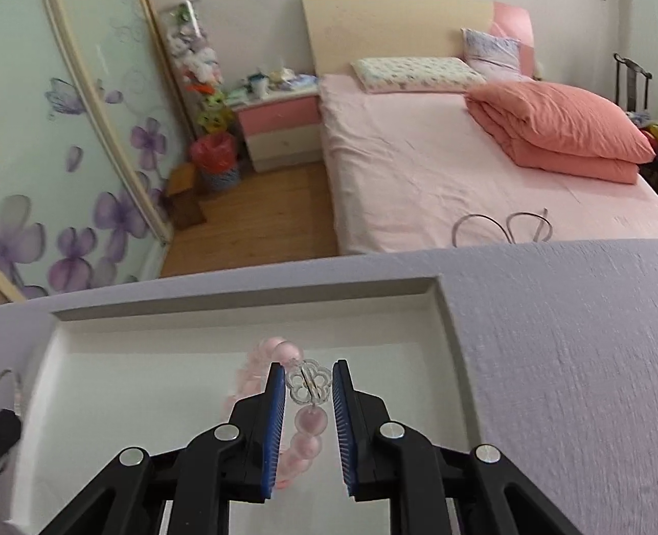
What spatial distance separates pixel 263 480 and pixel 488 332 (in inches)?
7.15

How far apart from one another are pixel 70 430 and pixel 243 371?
16.6cm

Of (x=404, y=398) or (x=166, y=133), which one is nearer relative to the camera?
(x=404, y=398)

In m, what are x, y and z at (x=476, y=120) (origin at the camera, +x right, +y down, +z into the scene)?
(0.616, -0.614, 1.106)

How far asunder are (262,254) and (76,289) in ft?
2.568

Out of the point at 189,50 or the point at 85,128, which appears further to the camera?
the point at 189,50

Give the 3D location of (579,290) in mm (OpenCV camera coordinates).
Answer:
(211, 14, 202)

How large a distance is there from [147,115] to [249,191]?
0.732m

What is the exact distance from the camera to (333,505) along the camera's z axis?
130mm

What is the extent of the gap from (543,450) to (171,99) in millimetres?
2151

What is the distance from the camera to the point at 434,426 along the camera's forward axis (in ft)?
0.501

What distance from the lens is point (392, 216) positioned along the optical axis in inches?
29.03

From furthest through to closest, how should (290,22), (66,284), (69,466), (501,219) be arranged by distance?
1. (290,22)
2. (66,284)
3. (501,219)
4. (69,466)

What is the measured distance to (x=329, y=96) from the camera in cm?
139.6

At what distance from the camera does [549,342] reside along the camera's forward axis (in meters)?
0.178

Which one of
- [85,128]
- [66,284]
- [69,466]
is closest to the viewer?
[69,466]

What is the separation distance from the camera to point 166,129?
1530 mm

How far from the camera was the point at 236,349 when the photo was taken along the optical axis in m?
0.200

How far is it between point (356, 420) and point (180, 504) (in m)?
0.051

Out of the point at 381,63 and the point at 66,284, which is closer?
the point at 66,284

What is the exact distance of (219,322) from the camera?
20.9 centimetres

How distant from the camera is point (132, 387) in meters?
0.185

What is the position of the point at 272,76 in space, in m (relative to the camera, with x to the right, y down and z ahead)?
(-0.302, -1.106, 1.556)
